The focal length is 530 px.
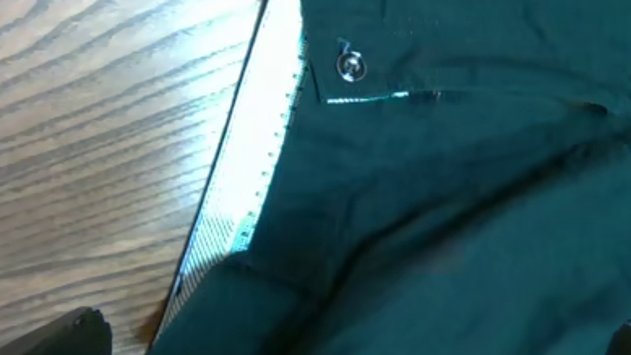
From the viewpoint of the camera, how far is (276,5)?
25.7 centimetres

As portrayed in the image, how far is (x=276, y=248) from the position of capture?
0.871 feet

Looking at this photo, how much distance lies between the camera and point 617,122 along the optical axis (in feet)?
0.99

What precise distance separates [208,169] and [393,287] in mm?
108

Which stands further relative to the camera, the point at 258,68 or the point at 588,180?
the point at 588,180

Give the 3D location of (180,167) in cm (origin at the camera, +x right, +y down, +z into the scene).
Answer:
(-6.3, -0.5, 25.4)

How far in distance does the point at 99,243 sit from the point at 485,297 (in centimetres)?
19.6

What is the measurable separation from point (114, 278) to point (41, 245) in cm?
3.4

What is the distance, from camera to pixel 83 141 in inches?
9.60

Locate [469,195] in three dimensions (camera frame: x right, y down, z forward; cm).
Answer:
(8.5, 1.0, 28.4)

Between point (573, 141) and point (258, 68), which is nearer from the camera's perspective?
point (258, 68)

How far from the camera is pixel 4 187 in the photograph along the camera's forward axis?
0.782 feet

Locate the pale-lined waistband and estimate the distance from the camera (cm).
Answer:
(247,167), 26.0 cm

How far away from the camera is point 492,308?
285 mm

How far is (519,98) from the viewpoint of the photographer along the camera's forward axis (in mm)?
288

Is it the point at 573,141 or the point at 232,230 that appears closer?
the point at 232,230

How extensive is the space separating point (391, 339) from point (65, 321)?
7.89 inches

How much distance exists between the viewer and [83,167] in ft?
0.80
